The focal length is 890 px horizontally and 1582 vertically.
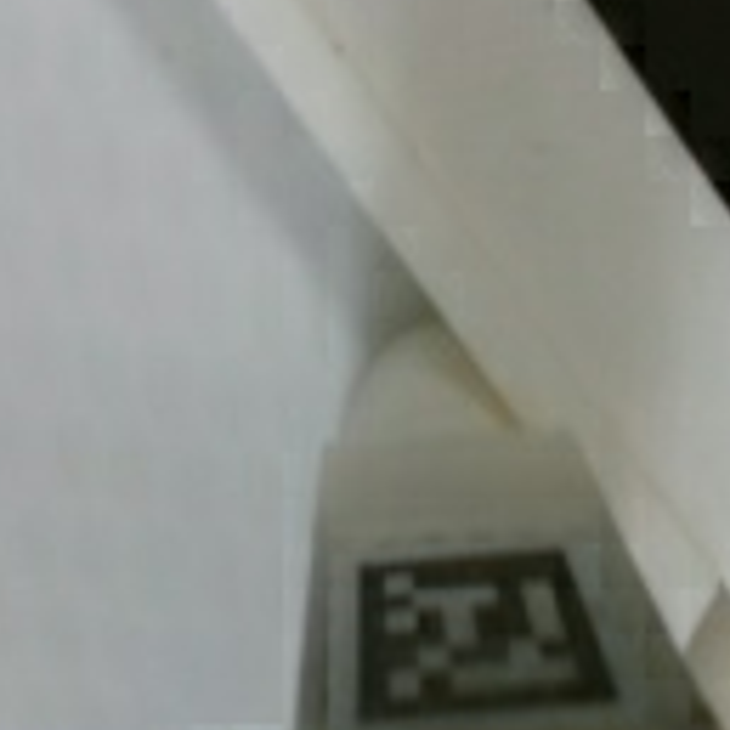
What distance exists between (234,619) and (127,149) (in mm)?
46

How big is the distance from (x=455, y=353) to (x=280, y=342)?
0.117ft

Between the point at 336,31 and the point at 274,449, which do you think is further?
the point at 274,449

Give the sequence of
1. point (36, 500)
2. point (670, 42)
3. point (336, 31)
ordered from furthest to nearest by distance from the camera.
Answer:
1. point (36, 500)
2. point (670, 42)
3. point (336, 31)

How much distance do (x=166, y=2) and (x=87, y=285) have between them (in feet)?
0.094

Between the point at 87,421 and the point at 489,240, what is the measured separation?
7.3cm

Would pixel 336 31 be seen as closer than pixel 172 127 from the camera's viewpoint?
Yes

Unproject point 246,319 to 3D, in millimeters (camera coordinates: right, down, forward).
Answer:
(-19, -4, 143)

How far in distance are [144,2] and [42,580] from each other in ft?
0.187

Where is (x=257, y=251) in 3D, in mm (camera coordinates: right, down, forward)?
(-17, -10, 141)

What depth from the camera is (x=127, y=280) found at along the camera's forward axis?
0.144m

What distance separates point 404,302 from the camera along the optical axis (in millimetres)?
140

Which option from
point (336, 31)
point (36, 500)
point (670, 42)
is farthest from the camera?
point (36, 500)

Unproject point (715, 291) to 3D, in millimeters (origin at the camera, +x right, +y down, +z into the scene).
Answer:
(43, -5, 108)

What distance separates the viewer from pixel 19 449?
0.150m

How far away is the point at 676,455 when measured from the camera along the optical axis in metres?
0.111

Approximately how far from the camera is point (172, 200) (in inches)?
5.55

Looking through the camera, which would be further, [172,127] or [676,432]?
[172,127]

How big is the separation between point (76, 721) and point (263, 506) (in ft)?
0.130

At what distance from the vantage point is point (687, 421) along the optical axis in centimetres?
11.0

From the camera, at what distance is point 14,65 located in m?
0.140

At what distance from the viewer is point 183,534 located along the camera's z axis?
0.491 ft

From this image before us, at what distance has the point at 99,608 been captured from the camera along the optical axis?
0.153 meters
